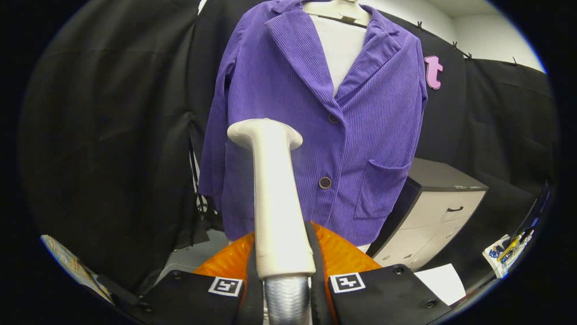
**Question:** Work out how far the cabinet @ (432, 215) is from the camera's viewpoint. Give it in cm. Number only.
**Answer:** 45.3

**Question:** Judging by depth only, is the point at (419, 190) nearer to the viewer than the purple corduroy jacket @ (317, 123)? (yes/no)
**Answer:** No.

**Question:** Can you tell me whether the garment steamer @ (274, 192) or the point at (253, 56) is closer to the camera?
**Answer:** garment steamer @ (274, 192)

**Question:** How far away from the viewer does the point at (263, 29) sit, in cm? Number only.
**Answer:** 26.7

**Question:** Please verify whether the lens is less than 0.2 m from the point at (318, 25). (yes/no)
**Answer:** No.

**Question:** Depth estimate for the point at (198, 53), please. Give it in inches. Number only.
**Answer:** 33.0

